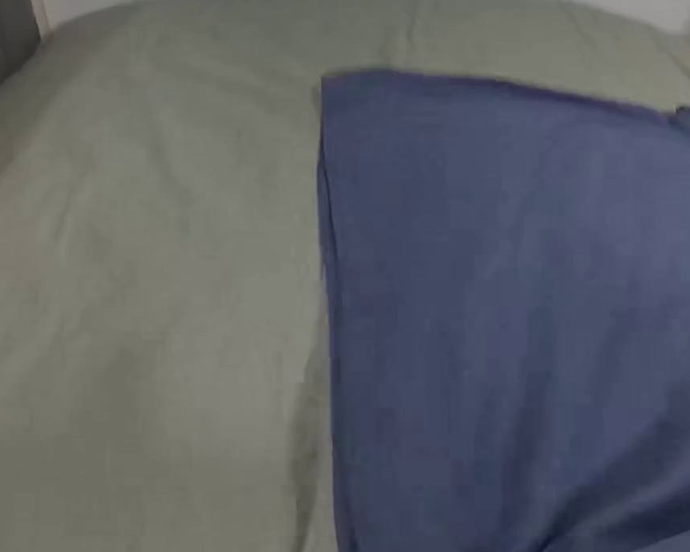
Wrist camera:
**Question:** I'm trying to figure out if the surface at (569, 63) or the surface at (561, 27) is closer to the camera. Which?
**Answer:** the surface at (569, 63)

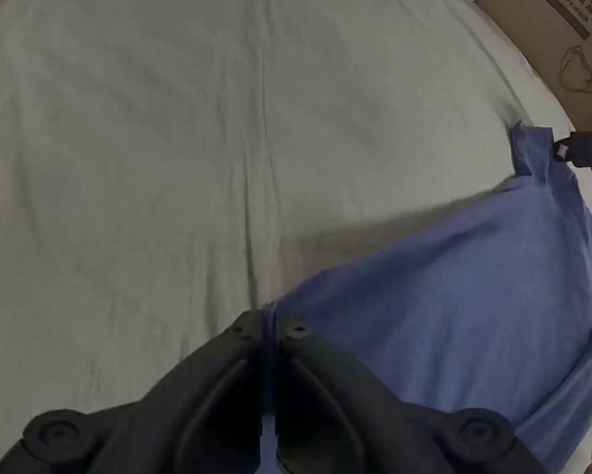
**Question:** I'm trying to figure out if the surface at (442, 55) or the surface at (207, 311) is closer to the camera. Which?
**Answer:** the surface at (207, 311)

